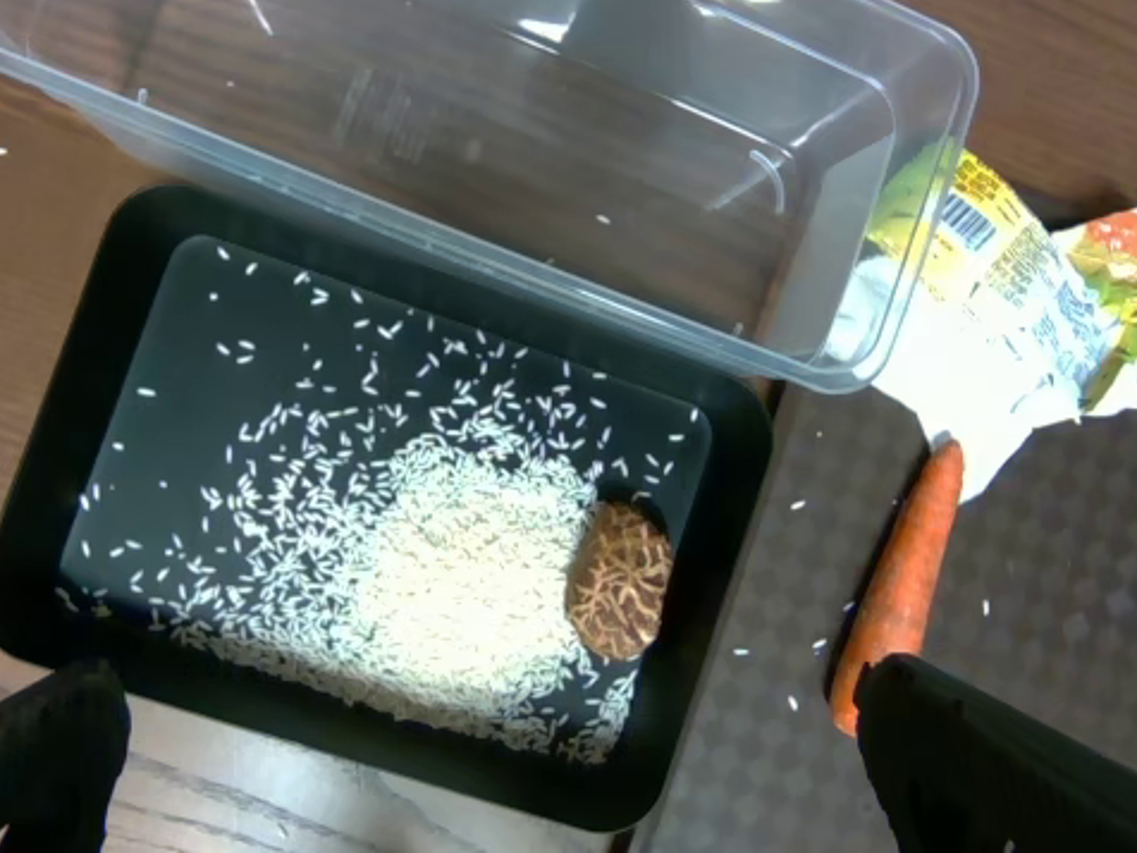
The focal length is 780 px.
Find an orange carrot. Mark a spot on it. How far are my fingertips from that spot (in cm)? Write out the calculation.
Where the fingertips would meet: pixel (488, 698), depth ≈ 9.5 cm
Orange carrot: pixel (896, 603), depth ≈ 33.2 cm
Forward = object depth - fingertip depth = 33.2 - 9.5 = 23.7 cm
Right of the fingertips ≈ 17.3 cm
Down from the fingertips ≈ 4.3 cm
Distance = √(forward² + right² + down²) = √(23.7² + 17.3² + 4.3²) = 29.7 cm
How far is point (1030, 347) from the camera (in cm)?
33.0
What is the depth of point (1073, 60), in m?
0.371
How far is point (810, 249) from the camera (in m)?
0.329
